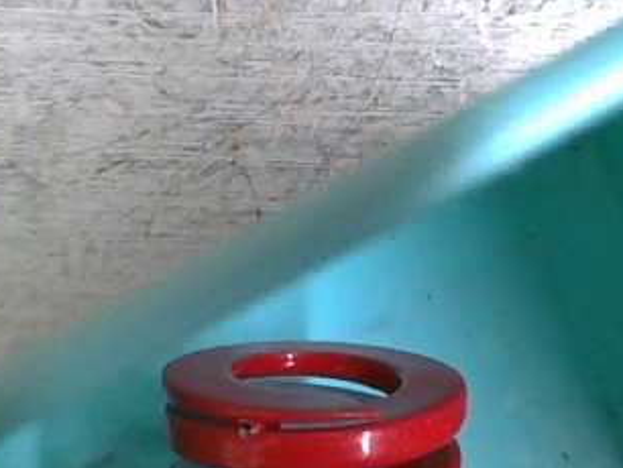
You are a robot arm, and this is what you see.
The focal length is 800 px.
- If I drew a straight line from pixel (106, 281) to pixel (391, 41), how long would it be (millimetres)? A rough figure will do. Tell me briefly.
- Around 50 mm, point to point.
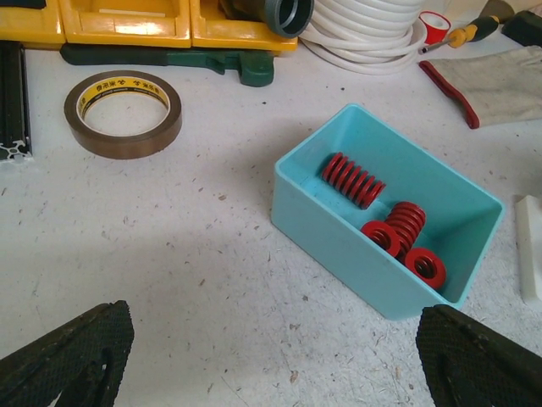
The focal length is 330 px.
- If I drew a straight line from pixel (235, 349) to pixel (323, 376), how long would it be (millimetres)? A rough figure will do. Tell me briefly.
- Around 63 mm, point to point.
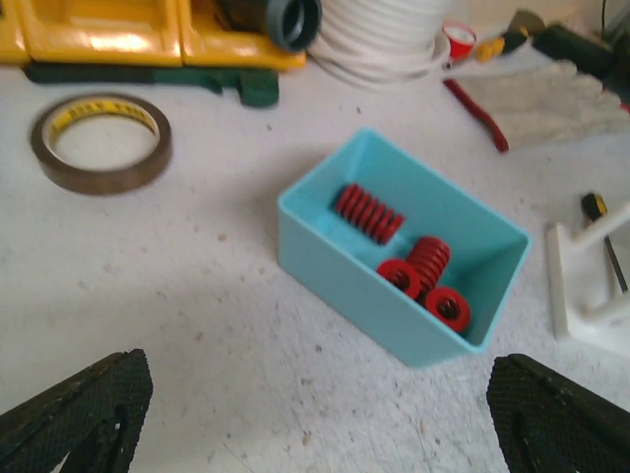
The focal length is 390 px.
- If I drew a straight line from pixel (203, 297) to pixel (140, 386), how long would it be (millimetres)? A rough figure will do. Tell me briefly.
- Around 174 mm, point to point.
